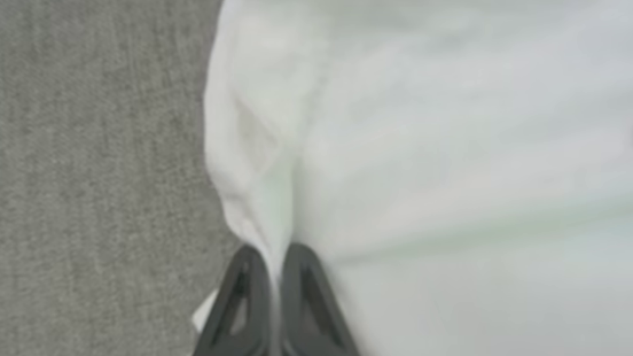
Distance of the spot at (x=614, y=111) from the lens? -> It's roughly 10.0 centimetres from the lens.
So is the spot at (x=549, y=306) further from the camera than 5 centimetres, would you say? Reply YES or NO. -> YES
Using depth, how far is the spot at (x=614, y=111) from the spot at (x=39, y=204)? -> ~11.1 centimetres
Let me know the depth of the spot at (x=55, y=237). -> Roughly 11.2 centimetres from the viewpoint.
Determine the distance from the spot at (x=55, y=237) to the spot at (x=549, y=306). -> Just about 9.5 centimetres.
